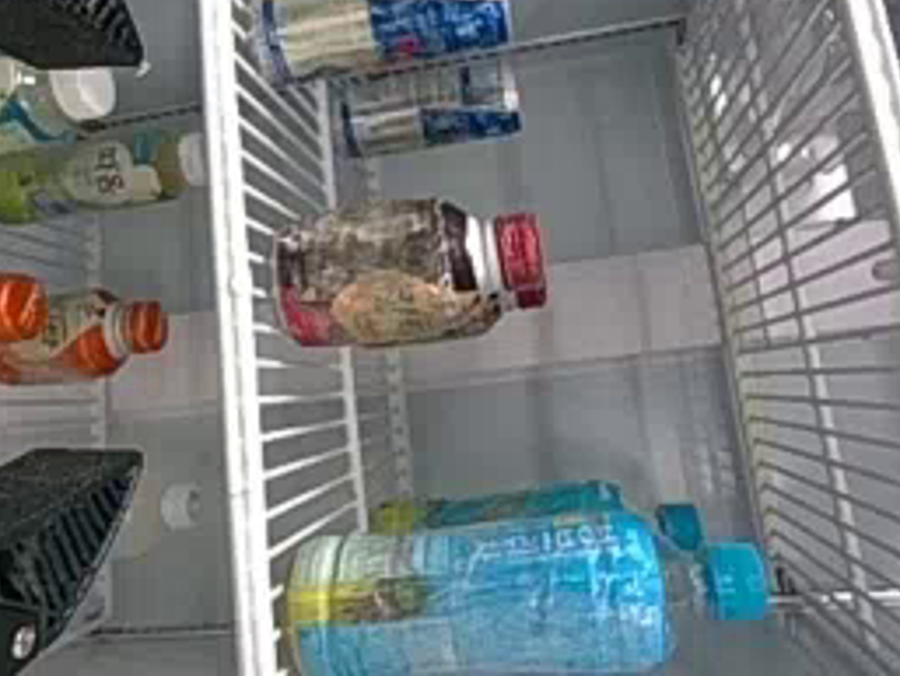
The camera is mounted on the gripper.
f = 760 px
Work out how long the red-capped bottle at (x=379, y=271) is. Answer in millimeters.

130

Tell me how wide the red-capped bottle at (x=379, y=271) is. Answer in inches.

2.7

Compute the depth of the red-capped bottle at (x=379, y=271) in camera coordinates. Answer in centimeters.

36.0

